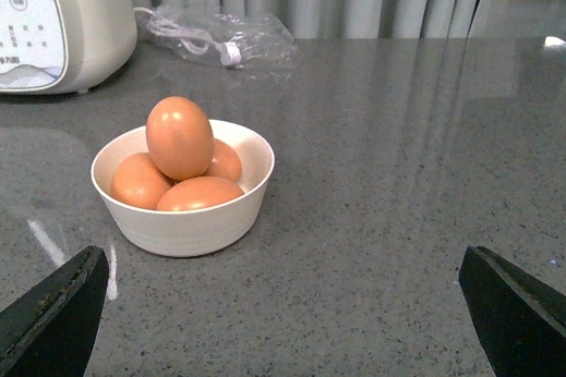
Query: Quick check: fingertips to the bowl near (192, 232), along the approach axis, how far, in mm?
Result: Estimated 122 millimetres.
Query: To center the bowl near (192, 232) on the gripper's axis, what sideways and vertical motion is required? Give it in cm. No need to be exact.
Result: Go 4 centimetres to the left and 9 centimetres down.
